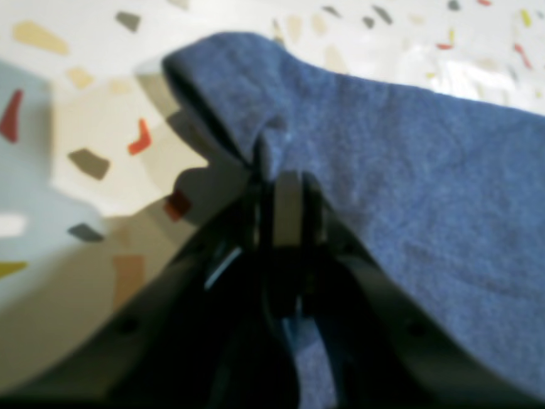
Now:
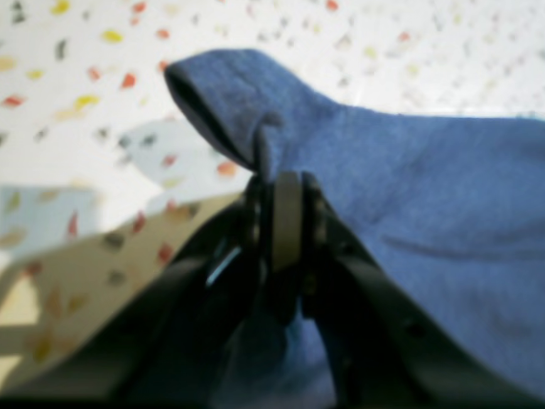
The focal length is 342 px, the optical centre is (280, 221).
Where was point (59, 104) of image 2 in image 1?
out of view
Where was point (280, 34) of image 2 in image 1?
out of view
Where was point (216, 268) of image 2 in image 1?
on the gripper
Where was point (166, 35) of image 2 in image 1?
out of view
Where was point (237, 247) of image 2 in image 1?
on the gripper
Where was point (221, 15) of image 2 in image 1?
out of view
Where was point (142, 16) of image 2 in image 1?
out of view
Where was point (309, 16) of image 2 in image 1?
out of view
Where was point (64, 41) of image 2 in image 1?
out of view
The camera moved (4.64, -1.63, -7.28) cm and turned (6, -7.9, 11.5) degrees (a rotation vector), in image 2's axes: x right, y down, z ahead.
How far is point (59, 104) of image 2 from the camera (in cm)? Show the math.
In image 1: out of view, so can't triangulate
Depth by eye: about 19.8 cm
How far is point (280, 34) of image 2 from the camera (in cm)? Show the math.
In image 1: out of view, so can't triangulate
Depth by eye: about 25.6 cm
